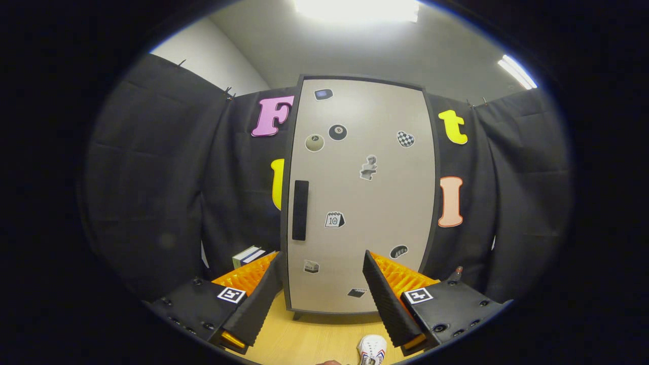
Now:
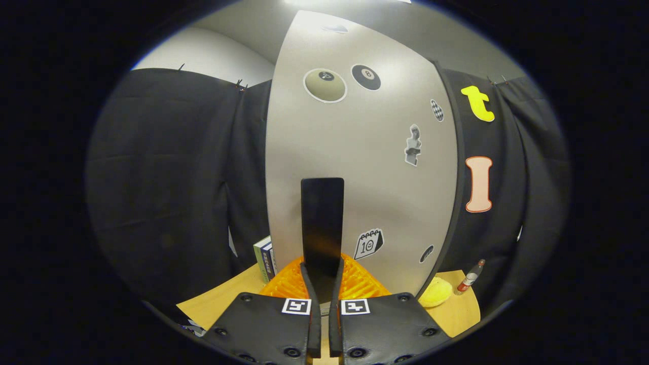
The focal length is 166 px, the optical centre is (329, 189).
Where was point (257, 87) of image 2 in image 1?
[243, 98]
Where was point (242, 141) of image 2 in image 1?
[222, 150]
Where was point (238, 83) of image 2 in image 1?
[227, 91]
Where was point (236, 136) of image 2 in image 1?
[217, 145]
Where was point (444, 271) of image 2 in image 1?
hidden
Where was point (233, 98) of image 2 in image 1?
[220, 105]
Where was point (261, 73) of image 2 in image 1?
[246, 85]
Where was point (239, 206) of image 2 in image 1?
[213, 215]
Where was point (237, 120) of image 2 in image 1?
[219, 129]
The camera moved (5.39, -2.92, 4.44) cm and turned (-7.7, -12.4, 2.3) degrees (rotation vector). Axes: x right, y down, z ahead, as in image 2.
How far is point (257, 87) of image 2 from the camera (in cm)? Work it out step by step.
Match in image 1: (243, 98)
Lens distortion: too large to triangulate
Depth by eye: about 82.7 cm
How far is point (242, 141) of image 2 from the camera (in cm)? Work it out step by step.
Match in image 1: (222, 150)
Lens distortion: too large to triangulate
Depth by eye: about 85.5 cm
